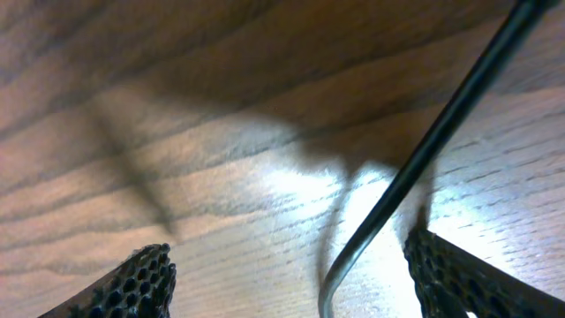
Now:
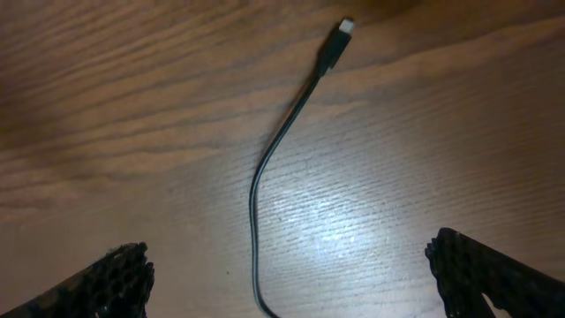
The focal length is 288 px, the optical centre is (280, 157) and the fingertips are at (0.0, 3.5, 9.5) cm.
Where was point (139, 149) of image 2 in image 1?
[82, 228]
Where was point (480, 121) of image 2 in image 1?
out of view
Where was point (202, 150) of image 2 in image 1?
[206, 219]
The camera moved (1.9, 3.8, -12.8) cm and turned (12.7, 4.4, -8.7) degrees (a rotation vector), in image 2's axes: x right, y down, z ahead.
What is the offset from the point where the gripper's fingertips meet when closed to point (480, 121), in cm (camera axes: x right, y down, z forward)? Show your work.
Same point in image 1: out of view, so can't triangulate
Estimated depth: about 18.7 cm
Right of the camera: about 13.2 cm
Down from the camera: about -2.4 cm
From the fingertips = (right, down, depth) - fingertips = (13.2, -2.4, 18.7) - (0.0, 3.5, 9.5) = (13.2, -5.9, 9.2) cm
Between the fingers? no
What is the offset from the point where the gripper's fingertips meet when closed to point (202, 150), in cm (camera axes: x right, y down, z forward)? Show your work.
Same point in image 1: (206, 219)
Lens distortion: small
With the camera's turn undone = (206, 219) rotated by (-12.7, -4.4, 8.7) degrees = (161, 277)
Parallax in y = 277 - 150 = 127 px
Pixels from centre = 277 - 157 = 120 px
Depth = (focal length * move down - pixels from centre * move ahead) / parallax = (288 * 3.8 - 120 * (-12.8)) / 127 = (1094.4 - (-1536)) / 127 = 2630.4 / 127 = 20.7 cm
Right of the camera = (x - centre x) * depth / focal length = (202 - 280) * 20.7 / 288 = -5.6 cm
Down from the camera = (y - centre y) * depth / focal length = (150 - 157) * 20.7 / 288 = -0.5 cm
From the fingertips = (right, down, depth) - fingertips = (-5.6, -0.5, 20.7) - (0.0, 3.5, 9.5) = (-5.6, -4.0, 11.2) cm
Between the fingers? no
